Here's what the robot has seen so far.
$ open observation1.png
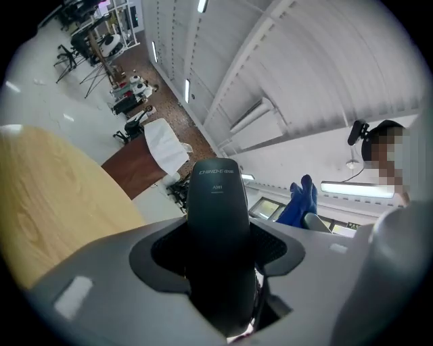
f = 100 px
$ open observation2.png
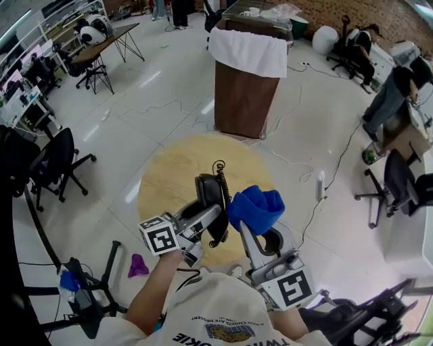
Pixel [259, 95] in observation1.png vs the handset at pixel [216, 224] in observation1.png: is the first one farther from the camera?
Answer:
yes
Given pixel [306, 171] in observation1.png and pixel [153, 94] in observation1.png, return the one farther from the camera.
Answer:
pixel [153, 94] in observation1.png
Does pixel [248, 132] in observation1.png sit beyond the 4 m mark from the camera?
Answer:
no
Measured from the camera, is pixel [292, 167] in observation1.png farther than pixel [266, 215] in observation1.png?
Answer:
no
